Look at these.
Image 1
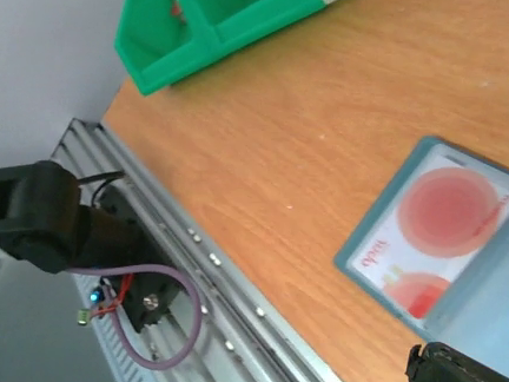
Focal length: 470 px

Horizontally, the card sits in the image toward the right.
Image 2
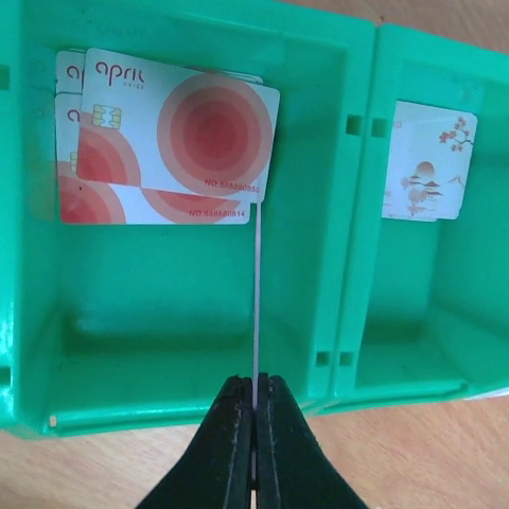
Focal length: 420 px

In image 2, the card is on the left.
